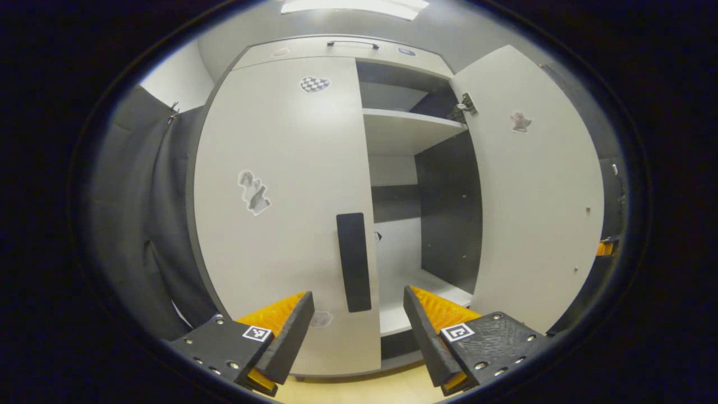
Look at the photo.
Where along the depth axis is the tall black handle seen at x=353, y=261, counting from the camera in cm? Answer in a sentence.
The distance between the lens and the tall black handle seen at x=353, y=261 is 18.6 cm.
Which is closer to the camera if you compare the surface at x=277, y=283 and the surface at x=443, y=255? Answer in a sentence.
Checking the surface at x=277, y=283 against the surface at x=443, y=255, the one with less depth is the surface at x=277, y=283.
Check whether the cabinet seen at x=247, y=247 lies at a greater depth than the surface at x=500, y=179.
nope
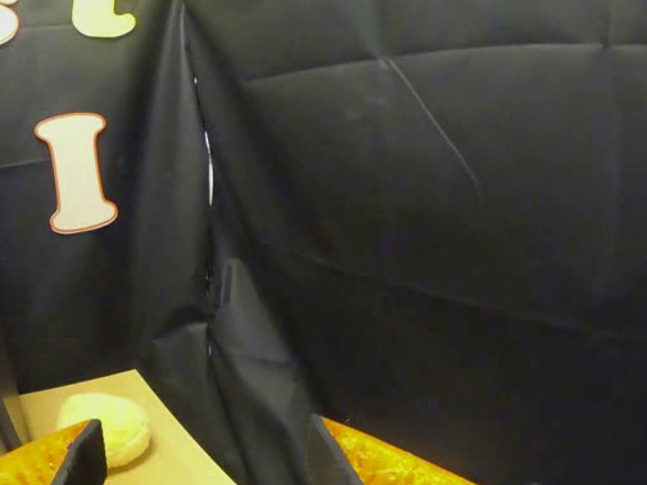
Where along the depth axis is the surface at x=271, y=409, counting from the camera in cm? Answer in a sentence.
The distance between the lens and the surface at x=271, y=409 is 100.0 cm.
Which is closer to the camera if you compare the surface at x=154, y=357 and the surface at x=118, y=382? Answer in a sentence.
Checking the surface at x=154, y=357 against the surface at x=118, y=382, the one with less depth is the surface at x=118, y=382.
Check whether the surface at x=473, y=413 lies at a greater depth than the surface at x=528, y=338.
yep
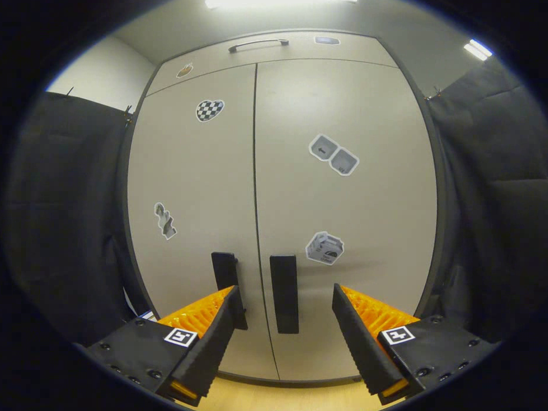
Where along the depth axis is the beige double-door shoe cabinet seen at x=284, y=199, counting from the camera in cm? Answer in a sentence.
The distance between the lens and the beige double-door shoe cabinet seen at x=284, y=199 is 22.8 cm.
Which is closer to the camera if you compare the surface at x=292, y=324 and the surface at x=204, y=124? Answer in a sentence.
Checking the surface at x=292, y=324 against the surface at x=204, y=124, the one with less depth is the surface at x=292, y=324.
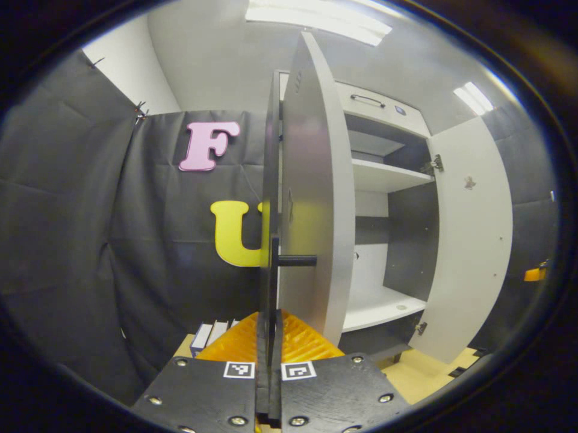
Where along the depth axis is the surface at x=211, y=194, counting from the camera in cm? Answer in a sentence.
The distance between the lens and the surface at x=211, y=194 is 69.7 cm.
